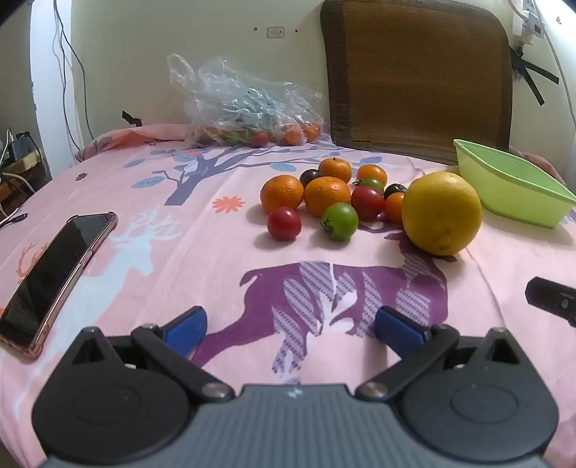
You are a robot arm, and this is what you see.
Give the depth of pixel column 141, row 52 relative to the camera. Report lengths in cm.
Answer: around 41.8 centimeters
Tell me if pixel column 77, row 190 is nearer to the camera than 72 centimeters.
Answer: yep
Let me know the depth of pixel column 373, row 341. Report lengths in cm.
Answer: around 14.2 centimeters
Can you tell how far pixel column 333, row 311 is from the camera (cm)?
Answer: around 16.0 centimeters
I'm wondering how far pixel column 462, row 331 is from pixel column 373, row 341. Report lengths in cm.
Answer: around 6.2 centimeters
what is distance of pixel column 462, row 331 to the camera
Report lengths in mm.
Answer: around 142 millimeters
